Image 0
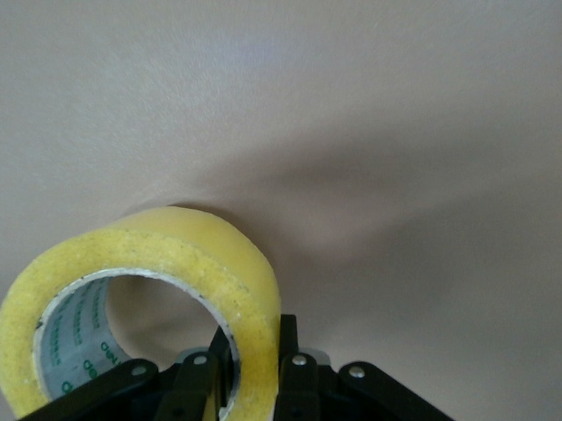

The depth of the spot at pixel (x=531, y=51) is 16.6 cm.
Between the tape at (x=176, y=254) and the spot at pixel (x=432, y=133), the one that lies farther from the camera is the spot at pixel (x=432, y=133).
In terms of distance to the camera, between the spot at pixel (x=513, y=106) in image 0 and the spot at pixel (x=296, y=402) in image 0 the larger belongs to the spot at pixel (x=513, y=106) in image 0.
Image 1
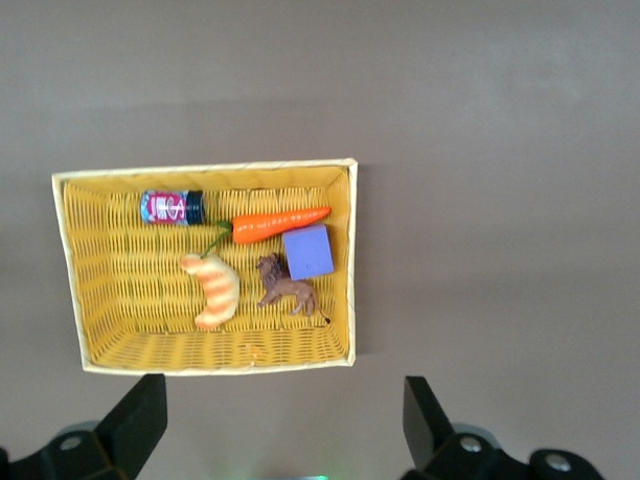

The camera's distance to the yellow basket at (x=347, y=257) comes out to 54.1 cm.
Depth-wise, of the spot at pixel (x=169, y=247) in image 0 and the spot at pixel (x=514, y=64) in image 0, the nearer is the spot at pixel (x=169, y=247) in image 0.
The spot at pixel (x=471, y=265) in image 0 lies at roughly 19.0 cm from the camera.
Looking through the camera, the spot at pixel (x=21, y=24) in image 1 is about 52.4 cm away.
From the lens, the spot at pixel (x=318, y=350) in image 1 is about 57.7 cm away.
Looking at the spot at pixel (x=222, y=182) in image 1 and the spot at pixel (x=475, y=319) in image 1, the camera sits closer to the spot at pixel (x=222, y=182) in image 1.
